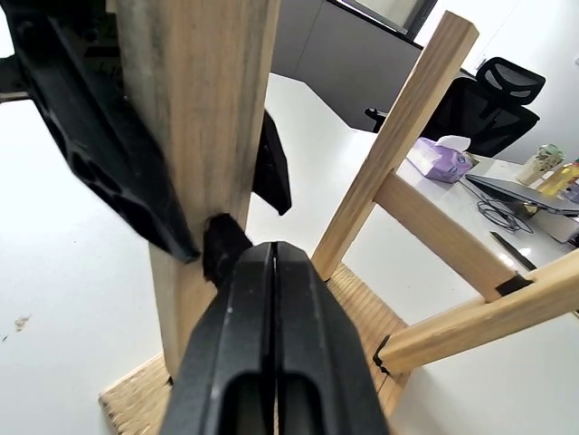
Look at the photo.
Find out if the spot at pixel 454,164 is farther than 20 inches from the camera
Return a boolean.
True
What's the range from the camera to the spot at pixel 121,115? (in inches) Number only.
2.8
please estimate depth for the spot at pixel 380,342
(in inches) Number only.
10.1
